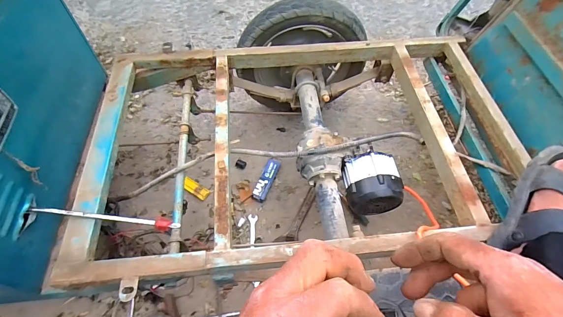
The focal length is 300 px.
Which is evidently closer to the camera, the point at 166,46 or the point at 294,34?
the point at 166,46

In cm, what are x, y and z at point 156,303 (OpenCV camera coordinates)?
(-34.3, 39.8, 82.5)

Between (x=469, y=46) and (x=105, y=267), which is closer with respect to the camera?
(x=105, y=267)

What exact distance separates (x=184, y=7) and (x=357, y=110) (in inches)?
40.66

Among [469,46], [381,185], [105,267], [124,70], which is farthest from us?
[469,46]

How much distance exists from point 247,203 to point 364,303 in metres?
0.809

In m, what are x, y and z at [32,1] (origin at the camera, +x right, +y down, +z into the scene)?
(-0.493, -0.311, 0.597)

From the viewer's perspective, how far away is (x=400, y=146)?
3.605 feet

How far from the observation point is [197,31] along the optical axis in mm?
1424

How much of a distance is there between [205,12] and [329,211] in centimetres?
126.5

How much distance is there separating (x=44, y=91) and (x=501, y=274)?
80.3cm

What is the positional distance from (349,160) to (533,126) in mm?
444

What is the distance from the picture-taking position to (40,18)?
616 mm

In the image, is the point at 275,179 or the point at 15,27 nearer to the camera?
the point at 15,27

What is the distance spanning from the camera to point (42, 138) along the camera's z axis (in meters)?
0.637

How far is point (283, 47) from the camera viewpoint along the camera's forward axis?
0.857 metres

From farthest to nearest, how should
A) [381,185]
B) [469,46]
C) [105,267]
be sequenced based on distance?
1. [469,46]
2. [381,185]
3. [105,267]

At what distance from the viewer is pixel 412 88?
780mm

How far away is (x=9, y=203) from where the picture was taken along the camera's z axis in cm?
51.7

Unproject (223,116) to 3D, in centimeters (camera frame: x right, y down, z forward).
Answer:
(-13.9, -10.0, 71.7)

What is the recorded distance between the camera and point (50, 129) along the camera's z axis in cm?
66.1

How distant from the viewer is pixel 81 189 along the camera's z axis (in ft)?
2.061

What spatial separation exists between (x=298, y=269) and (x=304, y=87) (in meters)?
0.761
